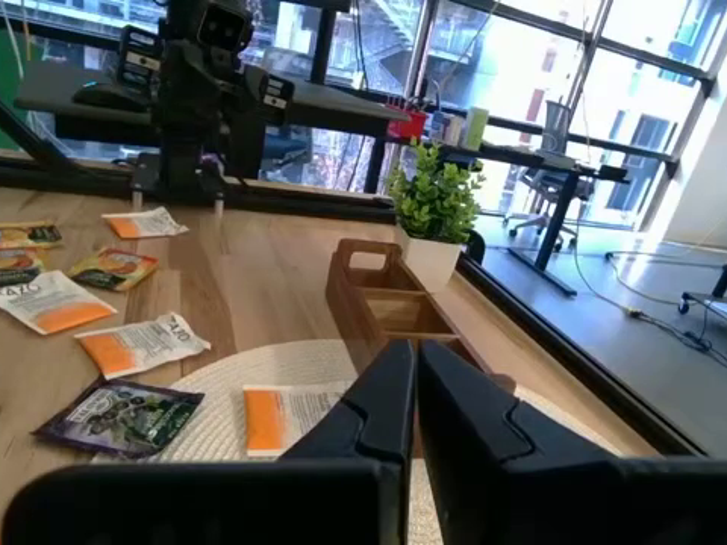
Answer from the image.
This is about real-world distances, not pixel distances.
distance from pixel (635, 194) to pixel (608, 394) is roughly 15 feet
The distance between the lens and pixel (28, 430) is 1 foot.
Along the camera's viewing axis, pixel (635, 194) is 14 feet out.
Along the camera's viewing axis, pixel (659, 267) is 13 feet out.
Looking at pixel (533, 258) and pixel (608, 394), what sits nearer the lens is pixel (608, 394).
From the lens, pixel (353, 55) is about 11 feet away.
